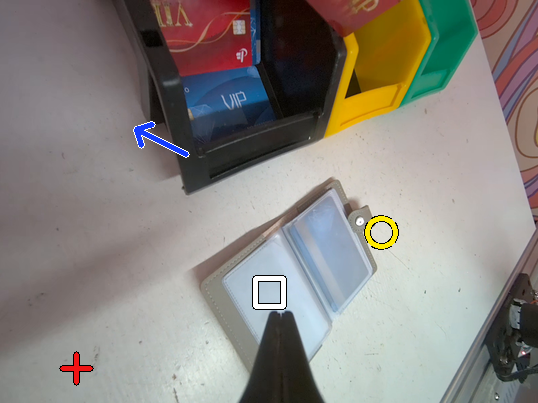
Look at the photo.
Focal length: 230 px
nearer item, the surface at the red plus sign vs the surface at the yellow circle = the surface at the red plus sign
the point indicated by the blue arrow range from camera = 15.7 centimeters
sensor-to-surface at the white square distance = 17.4 centimeters
